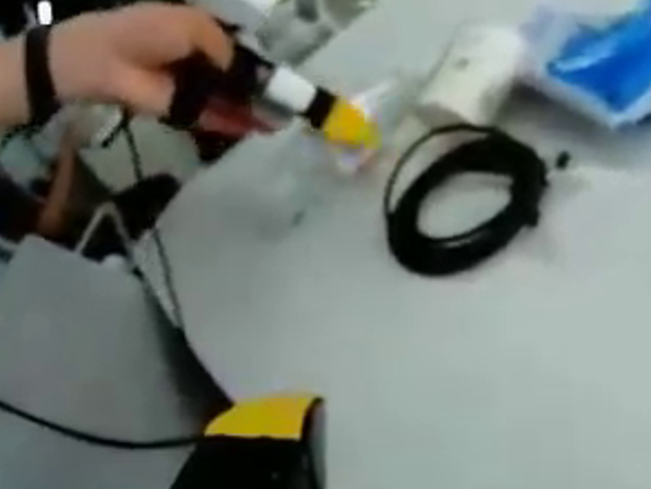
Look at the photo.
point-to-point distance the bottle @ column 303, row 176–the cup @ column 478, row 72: 8.1 inches
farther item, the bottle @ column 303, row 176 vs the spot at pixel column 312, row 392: The bottle @ column 303, row 176
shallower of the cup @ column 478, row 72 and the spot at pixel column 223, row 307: The cup @ column 478, row 72
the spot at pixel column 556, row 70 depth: 9.9 inches
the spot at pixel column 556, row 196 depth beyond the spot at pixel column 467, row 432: 1.9 inches
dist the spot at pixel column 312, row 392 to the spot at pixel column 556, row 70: 9.8 inches
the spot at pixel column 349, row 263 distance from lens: 12.8 inches
